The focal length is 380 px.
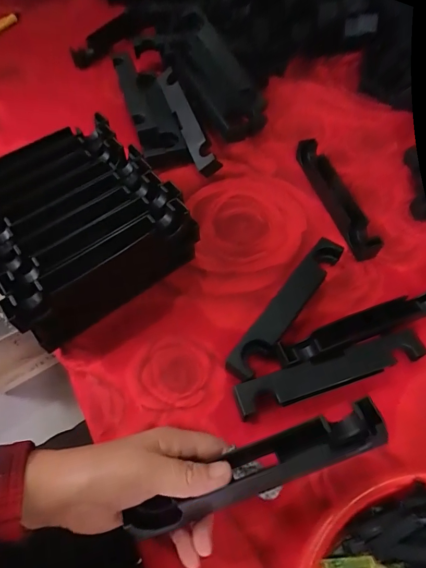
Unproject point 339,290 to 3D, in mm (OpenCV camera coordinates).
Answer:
(147, 8, 443)

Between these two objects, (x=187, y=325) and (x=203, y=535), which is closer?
(x=203, y=535)

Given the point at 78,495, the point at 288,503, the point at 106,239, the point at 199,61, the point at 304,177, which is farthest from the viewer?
the point at 199,61

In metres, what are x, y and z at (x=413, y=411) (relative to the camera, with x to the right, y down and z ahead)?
(0.196, 0.124, 0.372)

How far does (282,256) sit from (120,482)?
1.022ft

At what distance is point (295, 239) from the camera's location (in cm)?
49.0

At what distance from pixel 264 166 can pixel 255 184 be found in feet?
0.139

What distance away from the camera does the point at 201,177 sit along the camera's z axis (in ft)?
1.794

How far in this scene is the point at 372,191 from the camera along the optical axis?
0.556m

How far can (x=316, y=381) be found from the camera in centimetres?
36.4

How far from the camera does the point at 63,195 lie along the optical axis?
401 millimetres

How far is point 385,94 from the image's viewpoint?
2.095 ft

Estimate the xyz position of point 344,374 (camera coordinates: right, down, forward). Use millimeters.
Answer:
(128, 87, 369)

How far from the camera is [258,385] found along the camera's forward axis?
35.6 centimetres

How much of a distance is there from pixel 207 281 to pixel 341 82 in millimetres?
514

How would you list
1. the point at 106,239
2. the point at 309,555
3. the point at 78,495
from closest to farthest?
the point at 78,495 → the point at 309,555 → the point at 106,239

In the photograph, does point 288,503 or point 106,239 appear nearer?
point 288,503

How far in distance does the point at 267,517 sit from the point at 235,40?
0.714 metres

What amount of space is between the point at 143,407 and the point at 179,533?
0.114 m

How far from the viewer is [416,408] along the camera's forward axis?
37.3 centimetres

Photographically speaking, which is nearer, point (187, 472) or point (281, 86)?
point (187, 472)

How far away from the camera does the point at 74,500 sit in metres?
0.253

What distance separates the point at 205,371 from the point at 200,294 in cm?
9.1
